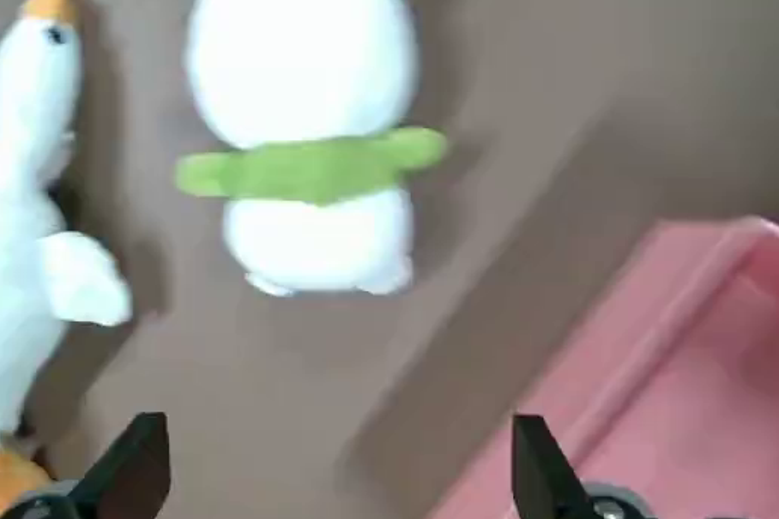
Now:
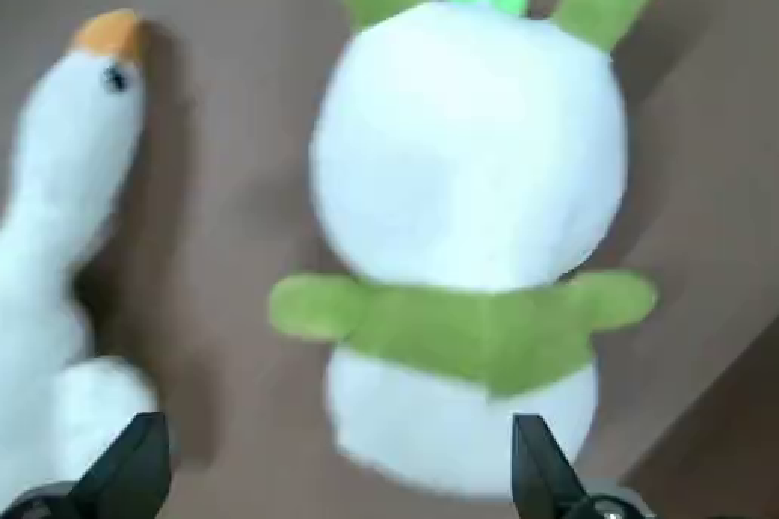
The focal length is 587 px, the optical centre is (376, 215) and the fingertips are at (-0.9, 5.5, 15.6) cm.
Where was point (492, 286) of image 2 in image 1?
[310, 136]
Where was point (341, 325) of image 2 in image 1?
[226, 184]
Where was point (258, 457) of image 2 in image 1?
[199, 301]
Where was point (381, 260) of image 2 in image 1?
[245, 133]
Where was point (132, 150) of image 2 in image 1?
[75, 86]
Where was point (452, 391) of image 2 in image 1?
[292, 207]
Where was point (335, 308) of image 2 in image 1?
[221, 173]
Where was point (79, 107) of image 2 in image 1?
[29, 55]
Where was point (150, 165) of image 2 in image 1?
[93, 98]
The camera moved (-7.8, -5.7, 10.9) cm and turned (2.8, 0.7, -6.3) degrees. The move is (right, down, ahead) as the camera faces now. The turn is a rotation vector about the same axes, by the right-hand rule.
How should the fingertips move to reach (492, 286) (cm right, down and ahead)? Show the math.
Same point in image 1: (310, 136)
Lens distortion: small
Corrected for the turn = (310, 136) rotated by (-2.8, -0.7, 6.3) degrees = (311, 158)
Shift in x = 311 - 492 = -181 px
Pixels from centre = 311 - 376 = -65 px
Depth = (focal length * move right - pixels from centre * move ahead) / shift = (587 * (-7.8) - (-65) * 10.9) / (-181) = (-4578.6 - (-708.5)) / (-181) = -3870.1 / (-181) = 21.4 cm
Right of the camera = (x - centre x) * depth / focal length = (492 - 376) * 21.4 / 587 = 4.2 cm
Down from the camera = (y - centre y) * depth / focal length = (286 - 215) * 21.4 / 587 = 2.6 cm
Offset = (right, down, depth) - fingertips = (4.2, 2.6, 21.4) - (-0.9, 5.5, 15.6) = (5.1, -2.9, 5.8) cm
Between the fingers? no
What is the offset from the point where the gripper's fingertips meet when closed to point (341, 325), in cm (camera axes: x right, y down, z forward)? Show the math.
Same point in image 1: (226, 184)
Lens distortion: small
Corrected for the turn = (226, 184) rotated by (-2.8, -0.7, 6.3) degrees = (221, 196)
Shift in y = 196 - 325 = -129 px
Pixels from centre = 196 - 215 = -19 px
Depth = (focal length * move down - pixels from centre * move ahead) / shift = (587 * (-5.7) - (-19) * 10.9) / (-129) = (-3345.9 - (-207.1)) / (-129) = -3138.8 / (-129) = 24.3 cm
Right of the camera = (x - centre x) * depth / focal length = (341 - 376) * 24.3 / 587 = -1.4 cm
Down from the camera = (y - centre y) * depth / focal length = (325 - 215) * 24.3 / 587 = 4.6 cm
Offset = (right, down, depth) - fingertips = (-1.4, 4.6, 24.3) - (-0.9, 5.5, 15.6) = (-0.5, -0.9, 8.7) cm
Between the fingers? no
